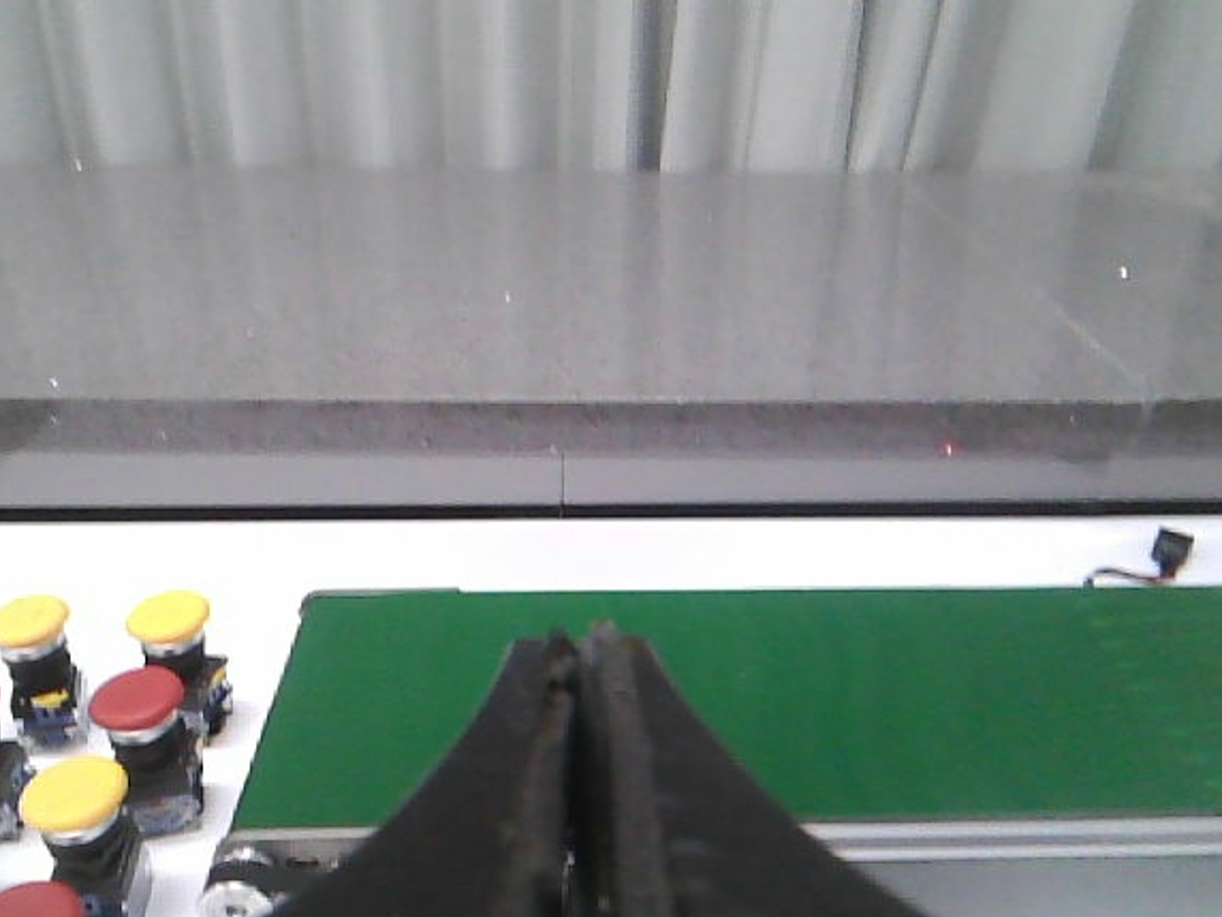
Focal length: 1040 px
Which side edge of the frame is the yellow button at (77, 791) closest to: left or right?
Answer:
left
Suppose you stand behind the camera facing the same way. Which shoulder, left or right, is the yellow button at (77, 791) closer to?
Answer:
left
